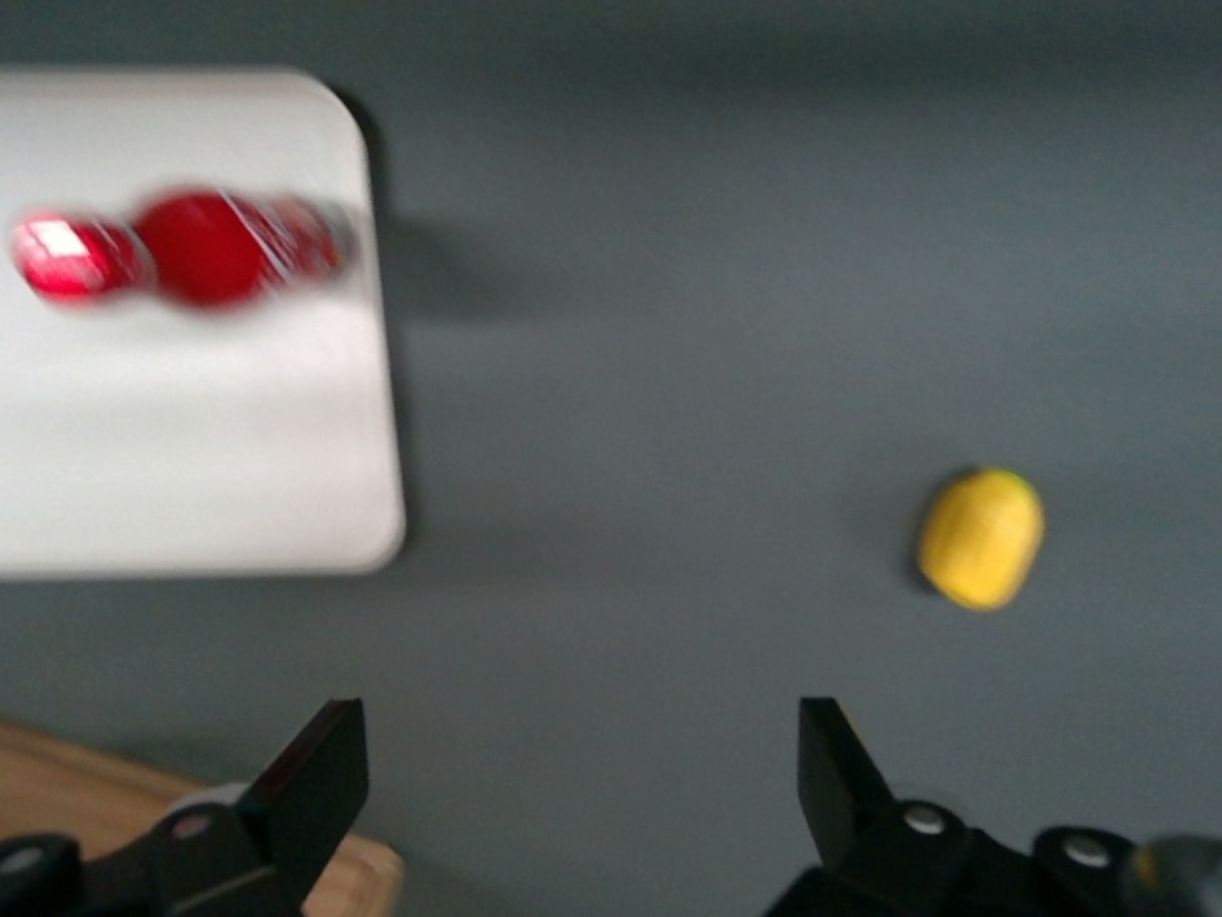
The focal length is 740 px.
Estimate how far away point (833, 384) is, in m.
0.422
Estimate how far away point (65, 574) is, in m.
0.442
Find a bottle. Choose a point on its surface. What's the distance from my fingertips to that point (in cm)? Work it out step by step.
Where the fingertips would meet: pixel (573, 712), depth ≈ 15.5 cm
Bottle: pixel (205, 247), depth ≈ 27.0 cm
Forward = object depth - fingertip depth = 27.0 - 15.5 = 11.5 cm
Right of the fingertips ≈ -14.4 cm
Down from the fingertips ≈ -13.2 cm
Distance = √(forward² + right² + down²) = √(11.5² + (-14.4)² + (-13.2)²) = 22.7 cm
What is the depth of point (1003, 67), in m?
0.375
